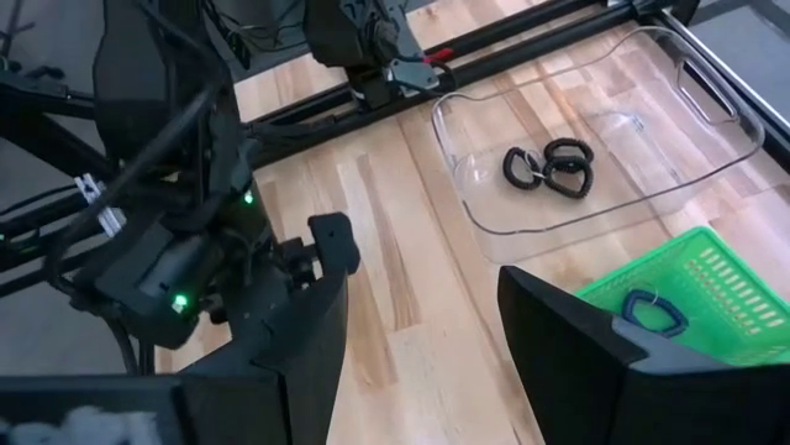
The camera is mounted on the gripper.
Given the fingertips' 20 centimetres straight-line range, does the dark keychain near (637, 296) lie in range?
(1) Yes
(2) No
2
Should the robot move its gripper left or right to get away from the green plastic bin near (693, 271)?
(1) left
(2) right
1
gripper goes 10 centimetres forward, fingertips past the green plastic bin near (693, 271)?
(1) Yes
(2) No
2
